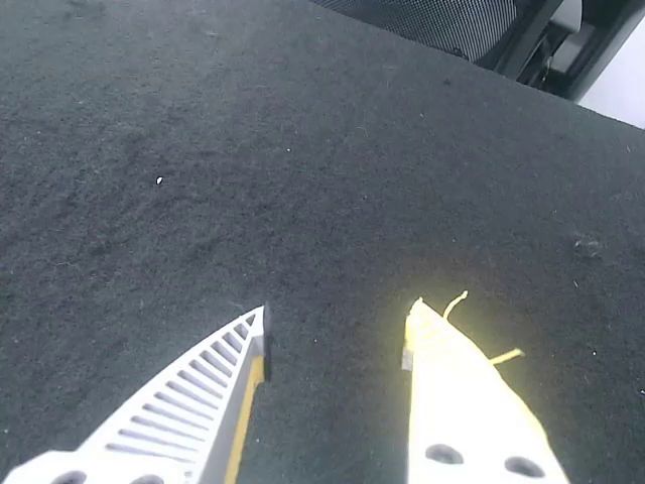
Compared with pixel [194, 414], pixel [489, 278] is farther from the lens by 157 mm.
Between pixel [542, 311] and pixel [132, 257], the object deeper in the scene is pixel [542, 311].
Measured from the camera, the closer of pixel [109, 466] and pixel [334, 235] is pixel [109, 466].
